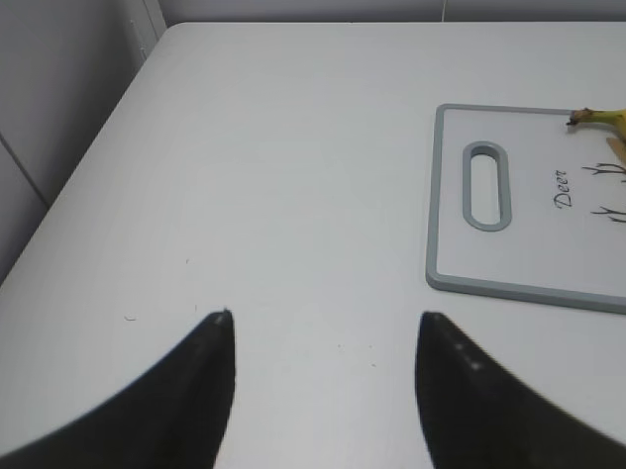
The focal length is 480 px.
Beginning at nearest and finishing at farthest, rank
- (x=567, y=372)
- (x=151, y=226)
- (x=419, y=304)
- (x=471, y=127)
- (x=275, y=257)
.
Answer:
(x=567, y=372) < (x=419, y=304) < (x=275, y=257) < (x=151, y=226) < (x=471, y=127)

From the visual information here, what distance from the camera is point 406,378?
345mm

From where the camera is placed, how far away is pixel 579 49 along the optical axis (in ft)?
1.85

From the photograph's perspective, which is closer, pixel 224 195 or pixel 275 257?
pixel 275 257

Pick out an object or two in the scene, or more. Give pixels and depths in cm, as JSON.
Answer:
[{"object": "board", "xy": [531, 285], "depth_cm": 37.7}]

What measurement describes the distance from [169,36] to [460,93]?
16.04 inches

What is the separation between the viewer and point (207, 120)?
1.803 ft

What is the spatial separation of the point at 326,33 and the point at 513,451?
64.7cm

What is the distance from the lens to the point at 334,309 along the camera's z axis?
1.258 ft

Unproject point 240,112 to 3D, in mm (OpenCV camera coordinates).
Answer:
(-83, -140, 553)

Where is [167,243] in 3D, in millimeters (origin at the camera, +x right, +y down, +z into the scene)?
(-131, 8, 441)

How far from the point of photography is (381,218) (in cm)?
43.6

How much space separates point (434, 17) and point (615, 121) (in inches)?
11.54

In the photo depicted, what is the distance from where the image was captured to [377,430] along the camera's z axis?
0.33 m

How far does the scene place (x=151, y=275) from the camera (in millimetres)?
420

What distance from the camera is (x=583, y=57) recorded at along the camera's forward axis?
1.817 feet

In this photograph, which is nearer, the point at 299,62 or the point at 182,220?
the point at 182,220

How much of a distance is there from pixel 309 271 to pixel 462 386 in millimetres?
321
